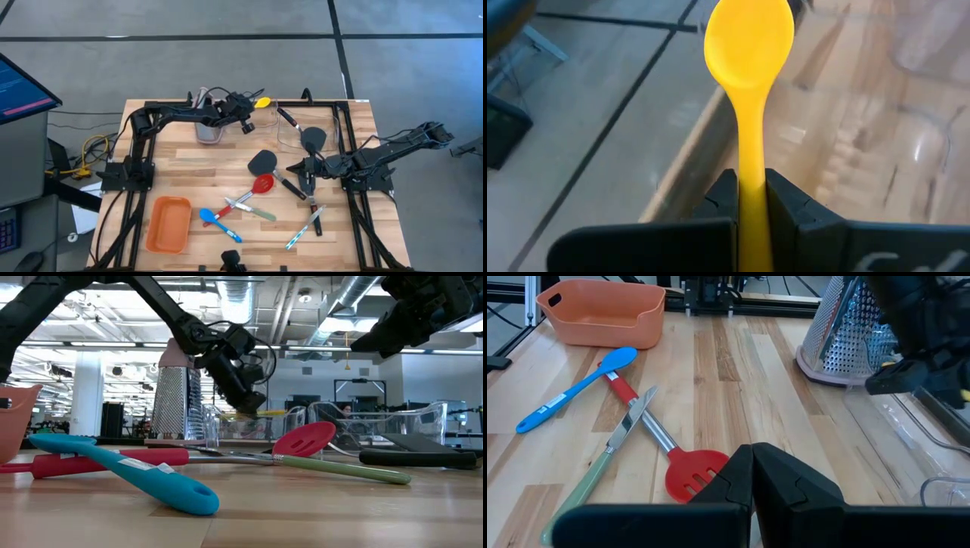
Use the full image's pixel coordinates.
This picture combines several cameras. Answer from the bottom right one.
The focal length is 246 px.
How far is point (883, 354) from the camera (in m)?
0.413
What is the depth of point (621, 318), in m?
0.543
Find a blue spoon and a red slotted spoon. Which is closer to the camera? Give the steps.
Blue spoon: pixel (576, 391), depth ≈ 35.2 cm
Red slotted spoon: pixel (695, 476), depth ≈ 27.1 cm
Compare the depths: 27.1 < 35.2
Closer to the camera: red slotted spoon
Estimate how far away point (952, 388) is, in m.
0.280
